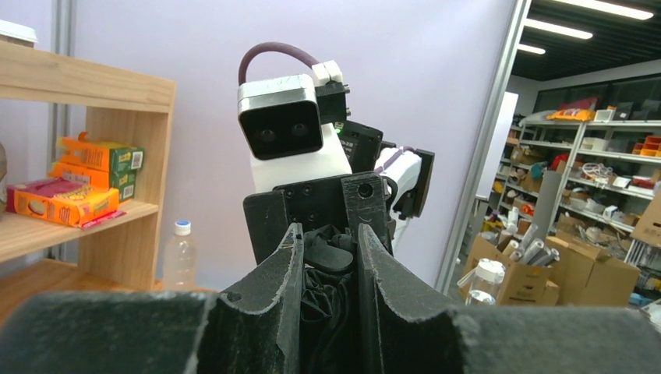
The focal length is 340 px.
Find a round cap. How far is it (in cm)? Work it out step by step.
Location: (489, 270)
Endpoints: (477, 266), (503, 274)
Size in the image = sqrt((503 - 477)^2 + (274 - 266)^2) = 27 px
True size ≈ 6.3 cm
Distance from the camera = focal length * true size / size in the image = 340 * 6.3 / 27 = 79.3 cm
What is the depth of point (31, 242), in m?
0.48
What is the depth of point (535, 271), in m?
2.46
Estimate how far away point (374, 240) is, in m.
0.12
